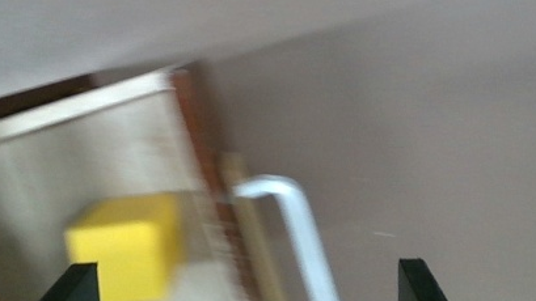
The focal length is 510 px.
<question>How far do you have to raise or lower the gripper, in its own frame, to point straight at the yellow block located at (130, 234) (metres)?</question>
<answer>down 0.038 metres</answer>
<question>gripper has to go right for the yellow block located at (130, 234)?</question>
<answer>no</answer>
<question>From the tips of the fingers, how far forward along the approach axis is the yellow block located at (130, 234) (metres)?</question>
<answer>around 0.118 metres</answer>
